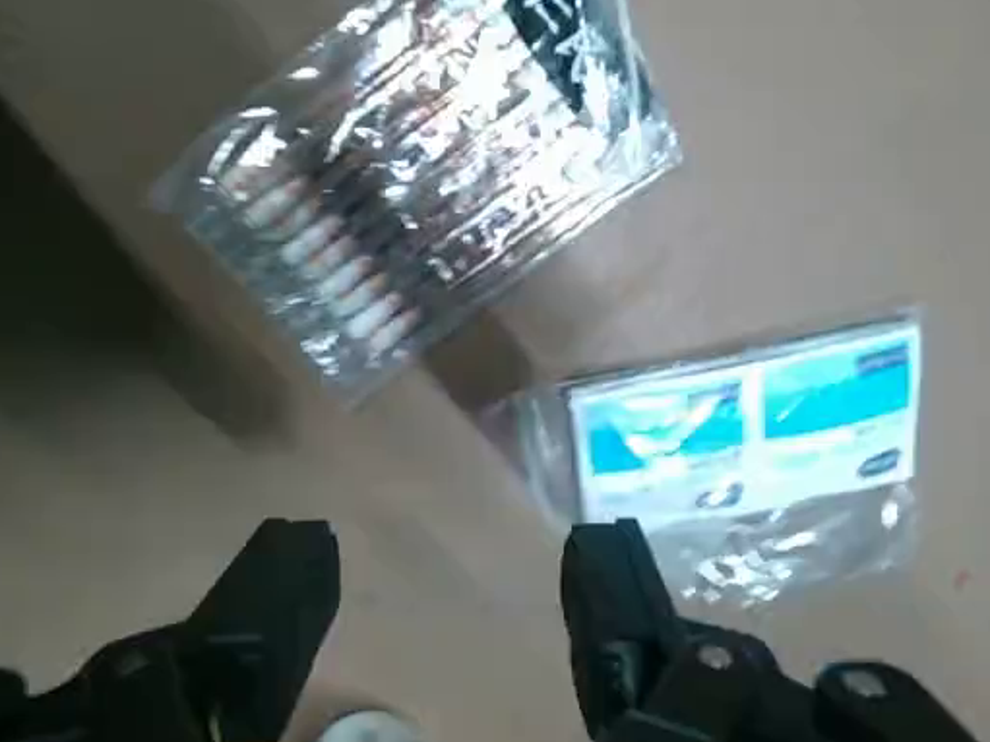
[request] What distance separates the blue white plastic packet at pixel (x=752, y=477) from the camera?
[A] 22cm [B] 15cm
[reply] A
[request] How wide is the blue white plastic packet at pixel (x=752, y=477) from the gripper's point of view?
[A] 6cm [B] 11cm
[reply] B
